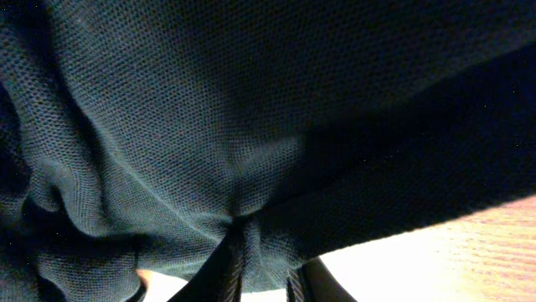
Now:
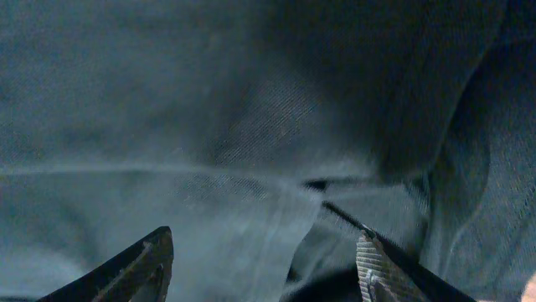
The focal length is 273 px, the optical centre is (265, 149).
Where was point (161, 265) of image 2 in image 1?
on the gripper
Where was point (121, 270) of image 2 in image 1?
on the gripper
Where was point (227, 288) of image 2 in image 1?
out of view
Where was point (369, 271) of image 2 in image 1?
on the gripper
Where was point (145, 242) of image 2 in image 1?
on the gripper
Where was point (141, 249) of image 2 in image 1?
on the gripper
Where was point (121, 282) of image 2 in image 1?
on the gripper
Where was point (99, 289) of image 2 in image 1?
on the gripper
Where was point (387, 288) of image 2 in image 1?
on the gripper
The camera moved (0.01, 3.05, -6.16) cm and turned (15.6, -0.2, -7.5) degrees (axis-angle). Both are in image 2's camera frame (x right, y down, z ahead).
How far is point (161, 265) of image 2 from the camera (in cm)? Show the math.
In image 1: it moves with the camera, so can't triangulate
Estimated depth ≈ 8.4 cm
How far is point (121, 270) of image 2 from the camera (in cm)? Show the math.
In image 1: it moves with the camera, so can't triangulate
Estimated depth ≈ 6.5 cm
